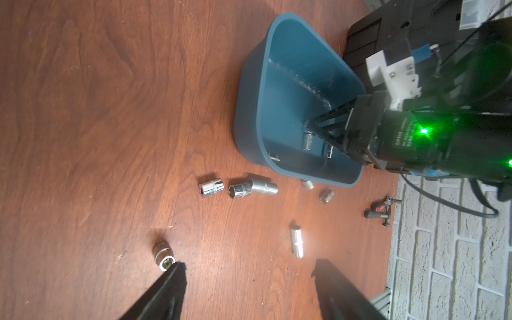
**Question:** Would a sideways shift to the camera's right take the gripper away from or toward the small socket at (328, 194)?
**Answer:** Toward.

**Question:** Which way would a fan aimed from the stubby chrome socket at (212, 187) at the small socket at (328, 194) push the air, left or right as seen by the camera?
**Answer:** Right.

**Question:** In the camera's view, shifting the gripper which way, left or right, would narrow the sideways gap to the stubby chrome socket at (212, 187)?
**Answer:** Left.

